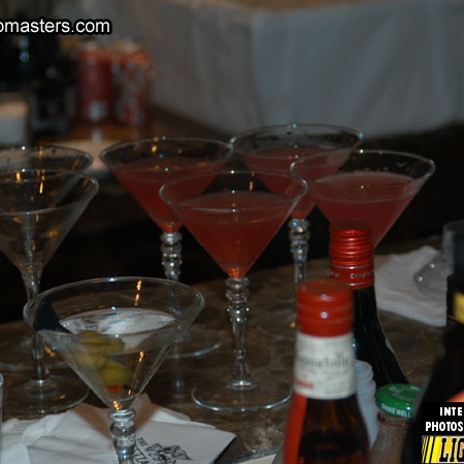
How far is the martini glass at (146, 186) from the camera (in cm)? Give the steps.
Opposite edges: (138, 139), (214, 350)
Actual span ≈ 19.7 cm
Span in the image = √((214 − 138)² + (350 − 139)²) = 224 px
Focal length ≈ 1880 px
Distance from the camera = focal length × actual span ÷ span in the image = 1880 × 19.7 ÷ 224 = 165.3 cm
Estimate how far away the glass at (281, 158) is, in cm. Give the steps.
Opposite edges: (296, 123), (296, 283)
Actual span ≈ 14.3 cm
Span in the image = 283 − 123 = 160 px
Distance from the camera = focal length × actual span ÷ span in the image = 1880 × 14.3 ÷ 160 = 168.0 cm
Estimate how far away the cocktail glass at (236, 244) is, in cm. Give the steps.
Opposite edges: (233, 169), (233, 412)
Actual span ≈ 19.8 cm
Span in the image = 412 − 169 = 243 px
Distance from the camera = focal length × actual span ÷ span in the image = 1880 × 19.8 ÷ 243 = 153.2 cm
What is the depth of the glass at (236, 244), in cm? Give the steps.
Opposite edges: (233, 169), (233, 412)
Actual span ≈ 19.8 cm
Span in the image = 412 − 169 = 243 px
Distance from the camera = focal length × actual span ÷ span in the image = 1880 × 19.8 ÷ 243 = 153.2 cm
